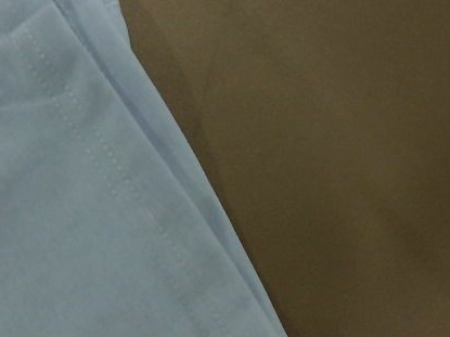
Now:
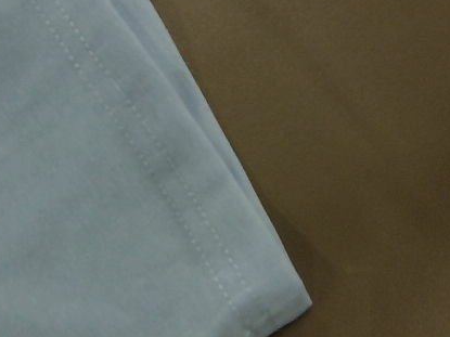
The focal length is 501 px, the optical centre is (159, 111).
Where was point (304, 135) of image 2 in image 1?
[321, 264]
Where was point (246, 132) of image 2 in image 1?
[268, 259]
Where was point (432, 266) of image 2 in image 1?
out of view
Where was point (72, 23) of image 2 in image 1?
[111, 152]
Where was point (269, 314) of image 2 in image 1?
out of view
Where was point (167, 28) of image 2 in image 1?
[197, 159]
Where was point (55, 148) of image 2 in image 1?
[92, 268]
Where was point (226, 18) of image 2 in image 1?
[252, 152]
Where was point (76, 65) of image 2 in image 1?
[113, 191]
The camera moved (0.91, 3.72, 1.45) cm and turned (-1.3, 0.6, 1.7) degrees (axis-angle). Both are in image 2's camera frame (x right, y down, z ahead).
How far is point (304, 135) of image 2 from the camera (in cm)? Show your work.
In image 1: (321, 264)
Lens distortion: small
With the camera's turn undone = (321, 264) rotated by (1.3, -0.6, -1.7) degrees = (318, 246)
Disparity in y = 246 − 135 = 111 px
Pixels from centre = 246 − 111 = 135 px
Depth = (focal length × move down − pixels from centre × move ahead) / disparity = (501 × 3.72 − 135 × 1.45) / 111 = (1863.72 − 195.75) / 111 = 1667.97 / 111 = 15.0 cm
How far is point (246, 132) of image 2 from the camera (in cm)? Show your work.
In image 1: (268, 259)
Lens distortion: small
With the camera's turn undone = (268, 259) rotated by (1.3, -0.6, -1.7) degrees = (266, 243)
Disparity in y = 243 − 132 = 111 px
Pixels from centre = 243 − 111 = 132 px
Depth = (focal length × move down − pixels from centre × move ahead) / disparity = (501 × 3.72 − 132 × 1.45) / 111 = (1863.72 − 191.4) / 111 = 1672.32 / 111 = 15.1 cm
